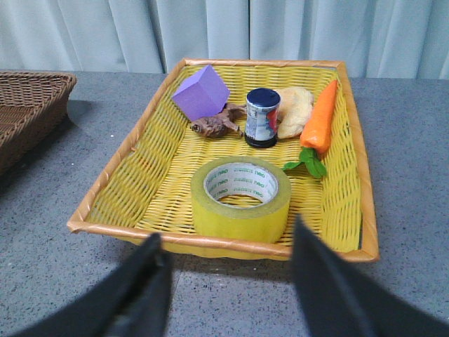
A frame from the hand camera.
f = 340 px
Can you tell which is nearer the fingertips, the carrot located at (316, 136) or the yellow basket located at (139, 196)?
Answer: the yellow basket
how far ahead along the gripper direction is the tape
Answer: about 28.8 cm
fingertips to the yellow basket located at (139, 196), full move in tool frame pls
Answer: 10.7 cm left / 11.9 cm down / 28.2 cm forward
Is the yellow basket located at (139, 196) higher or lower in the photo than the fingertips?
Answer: higher
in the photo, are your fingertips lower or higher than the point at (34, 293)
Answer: higher
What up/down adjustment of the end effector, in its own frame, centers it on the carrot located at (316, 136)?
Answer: 6.3 cm down
